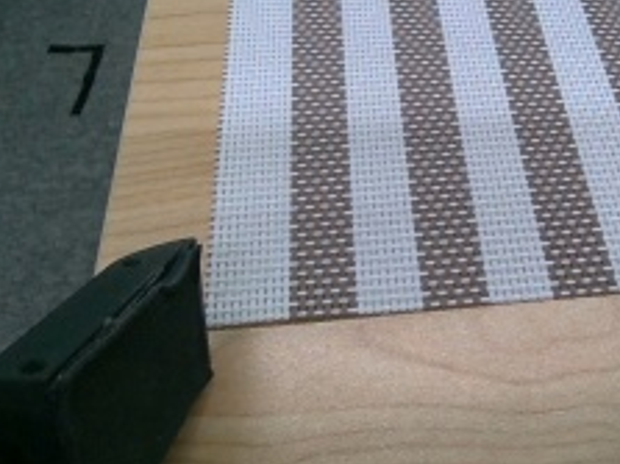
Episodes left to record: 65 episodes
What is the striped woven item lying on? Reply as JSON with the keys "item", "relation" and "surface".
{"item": "striped woven item", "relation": "on", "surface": "light wooden surface"}
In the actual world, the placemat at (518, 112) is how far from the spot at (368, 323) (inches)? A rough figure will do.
I'd say 2 inches.
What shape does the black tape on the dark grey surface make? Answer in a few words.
An angular hook, like a 7
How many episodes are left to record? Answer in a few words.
65 episodes
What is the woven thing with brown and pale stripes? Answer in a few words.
A placemat
